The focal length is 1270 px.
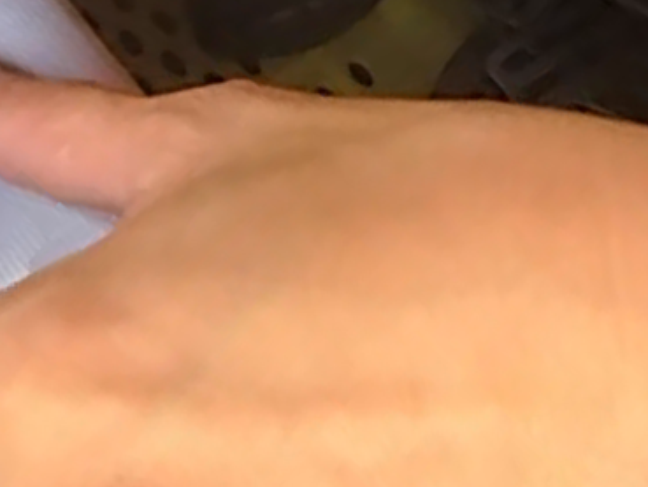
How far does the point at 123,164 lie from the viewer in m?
0.172

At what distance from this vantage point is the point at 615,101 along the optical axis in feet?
1.237

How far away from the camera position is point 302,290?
138 millimetres

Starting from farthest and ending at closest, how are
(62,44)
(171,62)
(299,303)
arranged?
(171,62)
(62,44)
(299,303)

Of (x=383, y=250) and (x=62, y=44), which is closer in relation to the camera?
(x=383, y=250)

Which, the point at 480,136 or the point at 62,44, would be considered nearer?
the point at 480,136

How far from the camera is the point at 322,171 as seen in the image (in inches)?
5.79

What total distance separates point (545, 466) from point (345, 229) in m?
0.034

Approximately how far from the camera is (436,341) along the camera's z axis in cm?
13.8

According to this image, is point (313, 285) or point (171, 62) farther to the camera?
point (171, 62)

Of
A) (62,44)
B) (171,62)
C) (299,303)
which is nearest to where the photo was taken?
(299,303)

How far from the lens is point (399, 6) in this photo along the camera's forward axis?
387 mm

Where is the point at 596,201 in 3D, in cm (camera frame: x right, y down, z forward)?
(2.9, -0.5, 14.3)

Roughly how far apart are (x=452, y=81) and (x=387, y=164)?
24.3 cm

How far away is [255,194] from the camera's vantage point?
14.6 cm

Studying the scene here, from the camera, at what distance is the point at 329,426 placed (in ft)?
0.452

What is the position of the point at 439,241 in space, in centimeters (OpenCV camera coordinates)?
(1.2, 0.0, 13.8)

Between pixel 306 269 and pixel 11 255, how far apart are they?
7.9 cm

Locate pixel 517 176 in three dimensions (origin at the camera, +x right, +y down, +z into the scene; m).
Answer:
(0.021, -0.007, 0.144)

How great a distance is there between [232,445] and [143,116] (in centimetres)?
5.6

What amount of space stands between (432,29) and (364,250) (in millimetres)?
260

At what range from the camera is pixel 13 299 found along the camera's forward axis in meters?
0.145

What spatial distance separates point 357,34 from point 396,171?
241 mm
